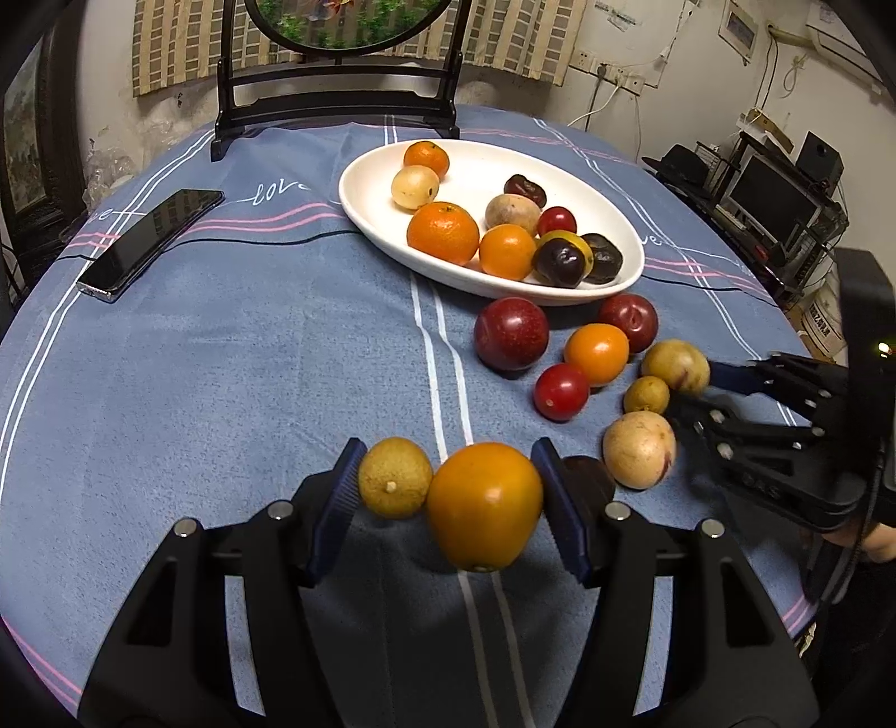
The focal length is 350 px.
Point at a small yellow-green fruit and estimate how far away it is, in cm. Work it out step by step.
Position in the image: (395, 477)
Endpoints: (360, 465), (428, 491)
Size in the image = sqrt((428 - 360)**2 + (491 - 465)**2) = 73 px
Real size ~ 2.3 cm
Distance = focal length * real size / size in the image = 350 * 2.3 / 73 = 11.0 cm
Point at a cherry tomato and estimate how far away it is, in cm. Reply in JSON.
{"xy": [561, 392], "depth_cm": 15.4}
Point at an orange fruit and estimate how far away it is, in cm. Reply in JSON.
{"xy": [484, 504], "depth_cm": 8.8}
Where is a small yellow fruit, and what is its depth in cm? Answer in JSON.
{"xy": [647, 395], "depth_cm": 16.0}
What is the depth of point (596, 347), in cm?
16.8
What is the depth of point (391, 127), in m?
0.445
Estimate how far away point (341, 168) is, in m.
0.303
